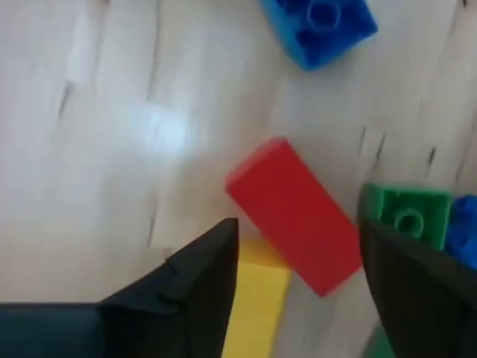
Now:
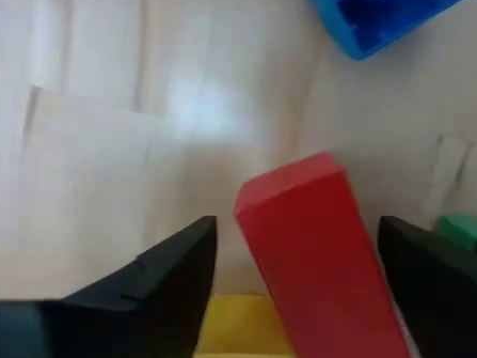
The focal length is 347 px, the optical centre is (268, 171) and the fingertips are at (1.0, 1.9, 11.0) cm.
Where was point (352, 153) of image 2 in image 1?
[306, 136]
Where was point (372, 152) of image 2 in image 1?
[319, 136]
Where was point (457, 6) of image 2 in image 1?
[368, 41]
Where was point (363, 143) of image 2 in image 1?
[312, 130]
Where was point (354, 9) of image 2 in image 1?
[304, 37]
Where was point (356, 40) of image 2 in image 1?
[306, 58]
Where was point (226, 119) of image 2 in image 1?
[216, 112]
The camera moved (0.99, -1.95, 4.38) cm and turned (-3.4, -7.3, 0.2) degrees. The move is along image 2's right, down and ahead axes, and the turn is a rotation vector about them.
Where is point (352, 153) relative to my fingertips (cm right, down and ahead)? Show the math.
Match in image 1: (306, 136)
Lens distortion: small
Without the rotation = (306, 136) rotated by (3.4, 7.3, -0.2) degrees = (352, 114)
Shift in y = 114 - 153 = -39 px
Pixels from centre = 114 - 171 = -57 px
Depth = (focal length × move down - pixels from centre × move ahead) / shift = (347 × (-1.95) - (-57) × 4.38) / (-39) = (-676.65 - (-249.66)) / (-39) = -426.99 / (-39) = 10.9 cm
Right of the camera = (x - centre x) × depth / focal length = (352 - 268) × 10.9 / 347 = 2.6 cm
Down from the camera = (y - centre y) × depth / focal length = (153 - 171) × 10.9 / 347 = -0.6 cm
From the fingertips = (right, down, depth) - fingertips = (2.6, -0.6, 10.9) - (1.0, 1.9, 11.0) = (1.6, -2.5, -0.1) cm
Is that point where the fingertips would close? no
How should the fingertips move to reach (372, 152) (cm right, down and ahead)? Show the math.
Match in image 1: (319, 136)
Lens distortion: small
Without the rotation = (319, 136) rotated by (3.4, 7.3, -0.2) degrees = (366, 113)
Shift in y = 113 - 152 = -39 px
Pixels from centre = 113 - 171 = -58 px
Depth = (focal length × move down - pixels from centre × move ahead) / shift = (347 × (-1.95) - (-58) × 4.38) / (-39) = (-676.65 - (-254.04)) / (-39) = -422.61 / (-39) = 10.8 cm
Right of the camera = (x - centre x) × depth / focal length = (372 - 268) × 10.8 / 347 = 3.2 cm
Down from the camera = (y - centre y) × depth / focal length = (152 - 171) × 10.8 / 347 = -0.6 cm
From the fingertips = (right, down, depth) - fingertips = (3.2, -0.6, 10.8) - (1.0, 1.9, 11.0) = (2.2, -2.5, -0.2) cm
Is that point where the fingertips would close? no
